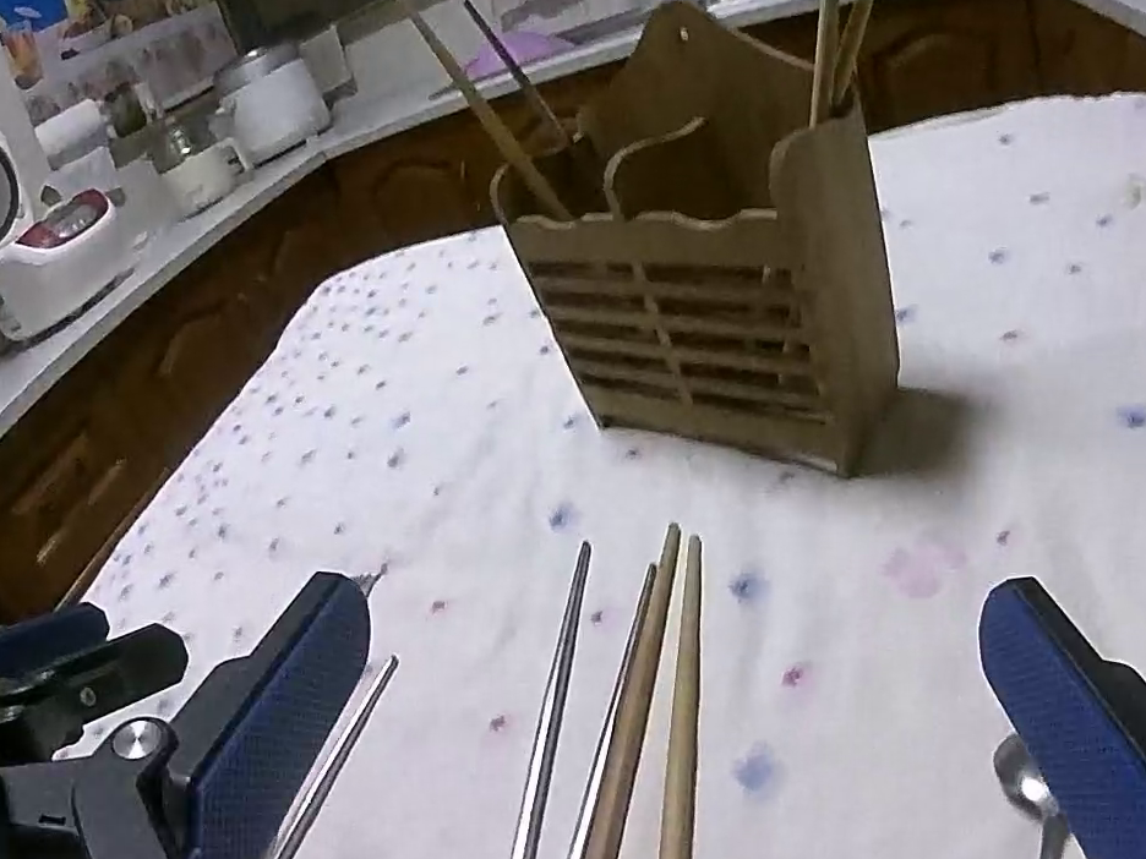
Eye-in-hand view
Prompt: In camera depth, does carrying the wooden slatted utensil holder at (711, 289) to the rice cooker at (276, 107) take it farther from the lens or closer to the lens?
Response: Farther.

Prompt: Does the wooden slatted utensil holder at (711, 289) measure narrower than 9 cm? Answer yes or no.
Response: No.

Prompt: In this image, would the rice cooker at (276, 107) be right or left of the wooden slatted utensil holder at (711, 289)?
Response: Left.

Prompt: In the frame, is the spoon at (1010, 775) to the right or to the left of the rice cooker at (276, 107)?
Response: Right.

